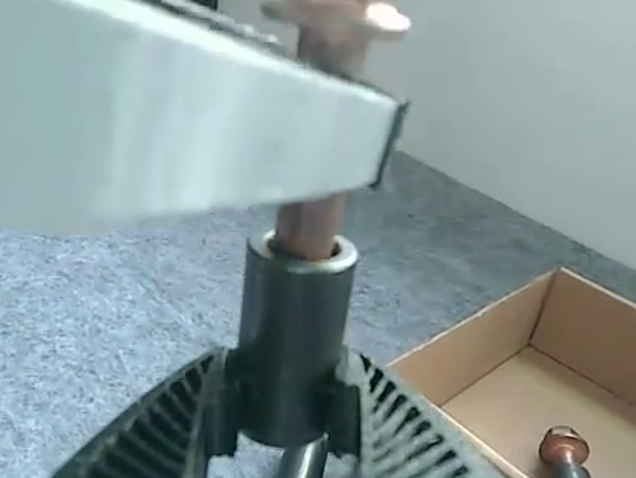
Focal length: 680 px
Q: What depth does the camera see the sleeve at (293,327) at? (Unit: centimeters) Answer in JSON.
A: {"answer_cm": 10.5}
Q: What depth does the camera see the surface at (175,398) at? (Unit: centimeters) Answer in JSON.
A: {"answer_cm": 10.5}
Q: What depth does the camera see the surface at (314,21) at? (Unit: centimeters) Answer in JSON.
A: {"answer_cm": 9.0}
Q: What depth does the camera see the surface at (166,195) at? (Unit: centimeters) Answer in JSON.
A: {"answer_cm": 6.9}
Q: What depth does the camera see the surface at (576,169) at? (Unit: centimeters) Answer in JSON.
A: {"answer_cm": 49.6}
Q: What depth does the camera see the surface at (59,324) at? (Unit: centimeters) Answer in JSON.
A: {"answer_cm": 33.7}
